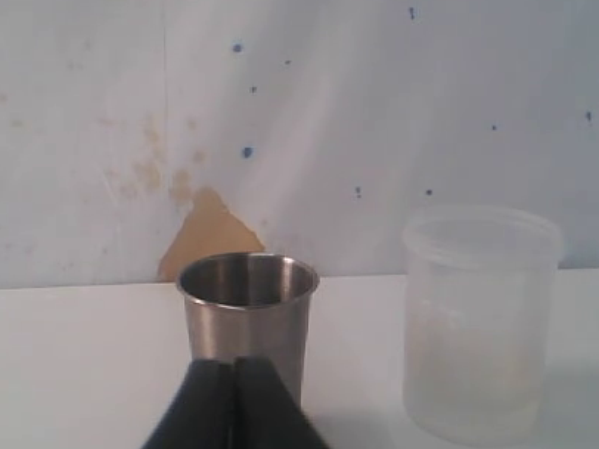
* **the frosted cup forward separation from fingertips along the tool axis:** 11.4 inches
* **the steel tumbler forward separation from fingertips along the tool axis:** 10.0 inches
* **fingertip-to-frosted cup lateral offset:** right by 6.2 inches
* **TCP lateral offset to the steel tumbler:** right by 0.6 inches
